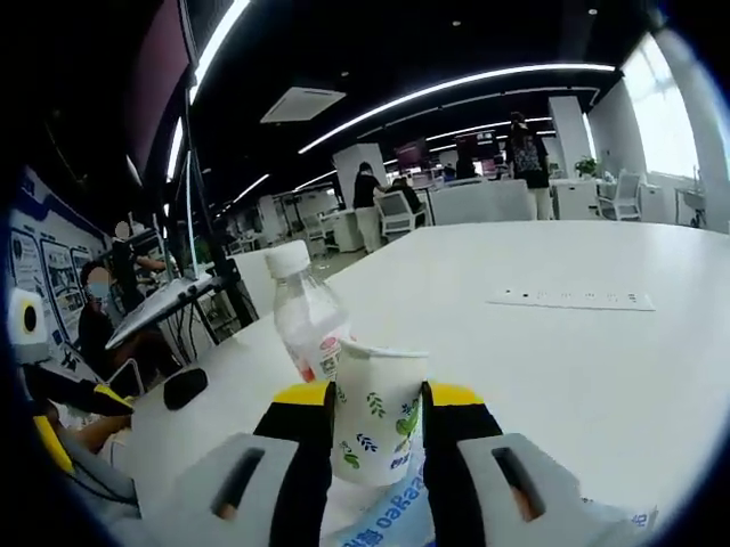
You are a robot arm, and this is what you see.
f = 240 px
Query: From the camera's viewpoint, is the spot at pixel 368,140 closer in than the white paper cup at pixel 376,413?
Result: No
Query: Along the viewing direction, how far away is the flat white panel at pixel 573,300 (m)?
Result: 0.27m
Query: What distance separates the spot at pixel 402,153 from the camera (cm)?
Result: 319cm
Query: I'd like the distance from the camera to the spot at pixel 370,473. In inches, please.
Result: 4in
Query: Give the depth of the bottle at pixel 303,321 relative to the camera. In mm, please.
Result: 164mm
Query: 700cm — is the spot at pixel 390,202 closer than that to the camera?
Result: Yes
